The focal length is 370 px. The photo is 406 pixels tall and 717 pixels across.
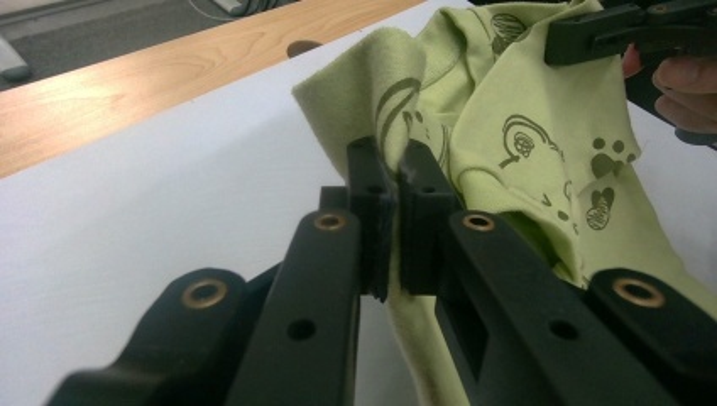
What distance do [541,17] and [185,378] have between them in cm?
22.4

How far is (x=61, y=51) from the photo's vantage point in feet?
3.773

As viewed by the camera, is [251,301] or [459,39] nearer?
[251,301]

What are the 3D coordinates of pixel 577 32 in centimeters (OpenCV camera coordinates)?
(11.1, -8.6, 18.4)

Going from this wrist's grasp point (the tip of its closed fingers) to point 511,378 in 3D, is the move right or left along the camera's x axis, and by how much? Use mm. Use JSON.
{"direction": "right", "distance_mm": 19}

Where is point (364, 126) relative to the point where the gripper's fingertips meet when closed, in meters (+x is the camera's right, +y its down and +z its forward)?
(-0.003, -0.020, 0.010)

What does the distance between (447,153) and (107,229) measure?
0.192 metres

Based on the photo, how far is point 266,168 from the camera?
0.257 meters

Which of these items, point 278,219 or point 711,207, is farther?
point 711,207

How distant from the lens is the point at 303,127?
288 mm

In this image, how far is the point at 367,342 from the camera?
20.4cm

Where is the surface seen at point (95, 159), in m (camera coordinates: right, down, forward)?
(-0.167, -0.027, 0.231)

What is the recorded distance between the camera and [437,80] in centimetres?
19.0

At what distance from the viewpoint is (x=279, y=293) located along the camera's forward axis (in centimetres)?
6.1

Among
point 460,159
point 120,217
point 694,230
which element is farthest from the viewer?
point 694,230

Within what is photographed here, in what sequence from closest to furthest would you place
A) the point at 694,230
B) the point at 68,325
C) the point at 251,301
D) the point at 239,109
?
the point at 251,301
the point at 68,325
the point at 239,109
the point at 694,230

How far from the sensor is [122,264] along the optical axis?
19.9 cm

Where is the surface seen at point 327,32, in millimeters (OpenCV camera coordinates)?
(-35, -190, 408)

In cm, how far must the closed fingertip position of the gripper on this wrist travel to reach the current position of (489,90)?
10.7

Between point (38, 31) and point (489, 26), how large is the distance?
1546mm

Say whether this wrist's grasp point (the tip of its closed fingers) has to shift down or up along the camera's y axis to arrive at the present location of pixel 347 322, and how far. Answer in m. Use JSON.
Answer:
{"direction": "down", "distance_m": 0.023}

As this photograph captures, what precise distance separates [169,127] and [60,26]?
139.2 cm

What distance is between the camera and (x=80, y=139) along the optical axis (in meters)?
0.261

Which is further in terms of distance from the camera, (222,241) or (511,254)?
(222,241)

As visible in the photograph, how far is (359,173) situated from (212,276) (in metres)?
0.046

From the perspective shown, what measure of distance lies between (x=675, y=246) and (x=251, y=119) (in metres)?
0.362

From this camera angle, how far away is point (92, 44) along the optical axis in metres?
1.200
